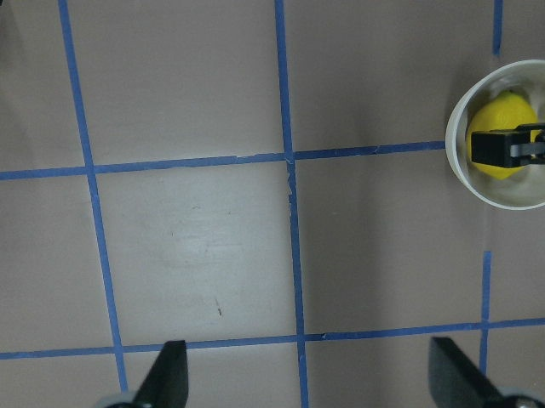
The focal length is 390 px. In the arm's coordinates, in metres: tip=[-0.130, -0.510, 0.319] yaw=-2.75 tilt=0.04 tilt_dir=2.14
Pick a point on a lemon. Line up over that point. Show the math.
Lemon: pixel (507, 110)
Where the gripper would land: (284, 210)
Error right in the image ≈ 0.232 m
Error up in the image ≈ 0.111 m
Image right, in the arm's axes = (cos(yaw), sin(yaw)) = (cos(-2.75), sin(-2.75)) = (-0.924, -0.382)
Image up, in the arm's axes = (-sin(yaw), cos(yaw)) = (0.382, -0.924)
Move = error right × image right + error up × image up = 0.232 × (-0.924, -0.382) + 0.111 × (0.382, -0.924) = (-0.172, -0.191) m
Target = tip + move = (-0.130, -0.510) + (-0.172, -0.191) = (-0.302, -0.701) m
Length of the move = √((-0.172)² + (-0.191)²) = 0.257 m
Lined up already (within 0.02 m)? 0.257 ≥ 0.02, so no
